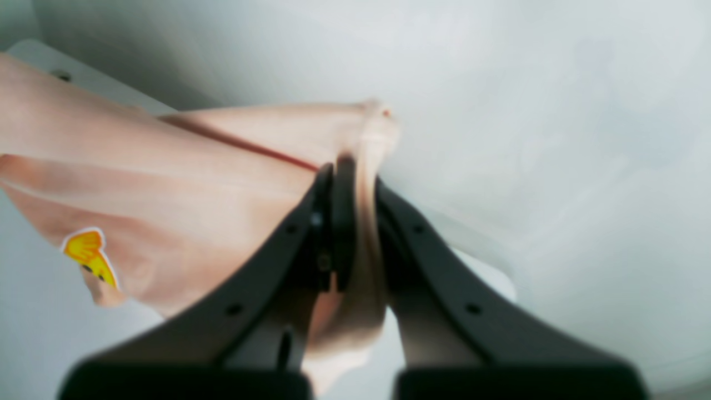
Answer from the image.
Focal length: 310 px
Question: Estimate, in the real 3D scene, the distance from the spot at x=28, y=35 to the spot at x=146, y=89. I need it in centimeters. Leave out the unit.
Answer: 28.5

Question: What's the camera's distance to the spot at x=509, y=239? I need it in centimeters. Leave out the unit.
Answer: 64.8

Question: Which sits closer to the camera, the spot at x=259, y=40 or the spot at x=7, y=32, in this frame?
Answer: spot at x=259, y=40

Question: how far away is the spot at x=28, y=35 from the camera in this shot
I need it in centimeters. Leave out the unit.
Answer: 67.9

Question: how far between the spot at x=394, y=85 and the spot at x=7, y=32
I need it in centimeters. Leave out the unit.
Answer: 86.4

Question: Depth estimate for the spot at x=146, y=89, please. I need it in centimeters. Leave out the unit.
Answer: 71.1

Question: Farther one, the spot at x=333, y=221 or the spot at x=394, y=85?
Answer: spot at x=394, y=85

